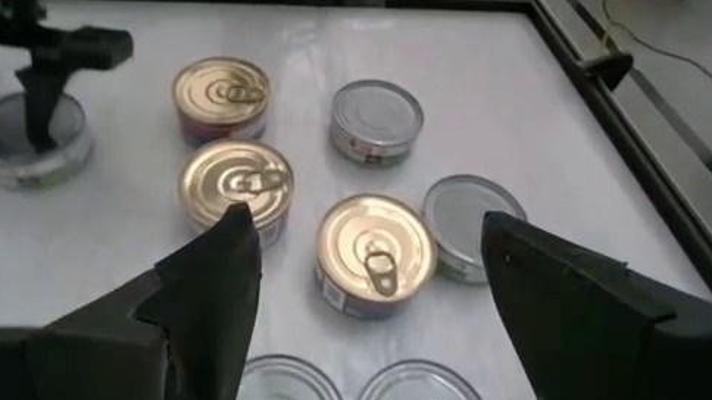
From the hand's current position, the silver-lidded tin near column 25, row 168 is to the left.
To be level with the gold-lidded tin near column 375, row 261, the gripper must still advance one hundred eighty-four millimetres.
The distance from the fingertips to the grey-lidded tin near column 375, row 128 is three hundred twenty millimetres.
